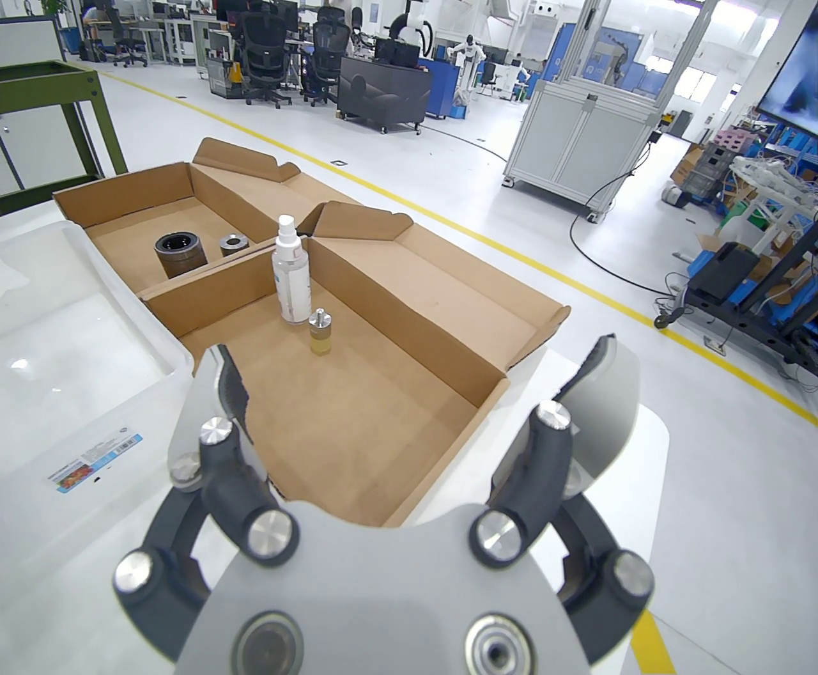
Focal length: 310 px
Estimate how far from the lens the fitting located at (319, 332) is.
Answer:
14.0 inches
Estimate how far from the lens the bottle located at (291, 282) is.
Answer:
14.1 inches
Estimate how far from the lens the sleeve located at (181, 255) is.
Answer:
14.5 inches
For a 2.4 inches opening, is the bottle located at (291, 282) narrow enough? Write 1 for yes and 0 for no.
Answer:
1
